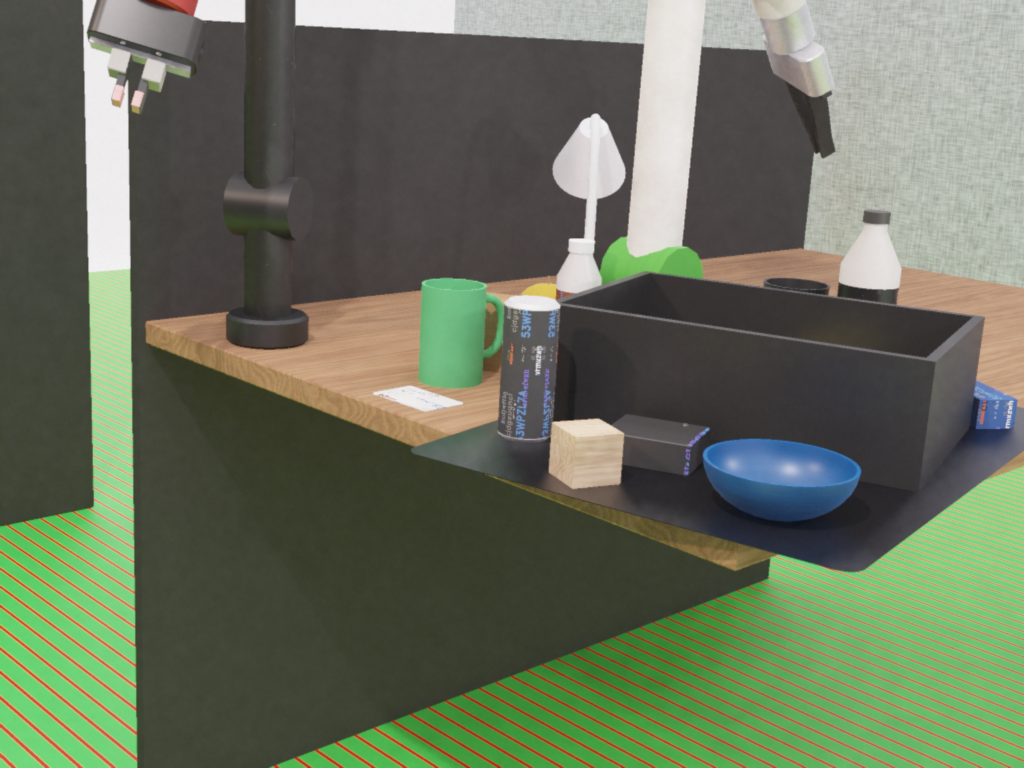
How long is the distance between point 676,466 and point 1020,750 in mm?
1301

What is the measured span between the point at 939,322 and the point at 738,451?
36.2 centimetres

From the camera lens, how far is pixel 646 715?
227.3cm

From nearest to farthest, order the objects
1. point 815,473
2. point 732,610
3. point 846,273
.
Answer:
point 815,473 < point 846,273 < point 732,610

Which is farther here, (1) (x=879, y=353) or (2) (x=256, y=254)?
(2) (x=256, y=254)

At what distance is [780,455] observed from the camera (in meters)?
1.214

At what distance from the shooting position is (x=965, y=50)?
166.57 inches

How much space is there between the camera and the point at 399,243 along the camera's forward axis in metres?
2.005

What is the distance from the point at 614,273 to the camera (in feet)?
5.433

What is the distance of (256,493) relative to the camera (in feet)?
6.314

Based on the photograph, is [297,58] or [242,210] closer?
[242,210]

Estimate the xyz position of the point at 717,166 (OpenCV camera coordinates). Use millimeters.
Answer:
(369, -390, 2474)

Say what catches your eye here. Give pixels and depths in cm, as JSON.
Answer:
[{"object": "bowl", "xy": [780, 470], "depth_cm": 121.0}, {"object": "box", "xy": [662, 444], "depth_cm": 124.3}]

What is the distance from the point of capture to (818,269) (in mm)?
2461

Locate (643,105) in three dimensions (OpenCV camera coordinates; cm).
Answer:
(15.3, -32.5, 160.8)

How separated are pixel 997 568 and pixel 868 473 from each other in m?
1.944

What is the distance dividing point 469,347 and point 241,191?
0.343 metres

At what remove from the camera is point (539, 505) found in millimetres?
2340
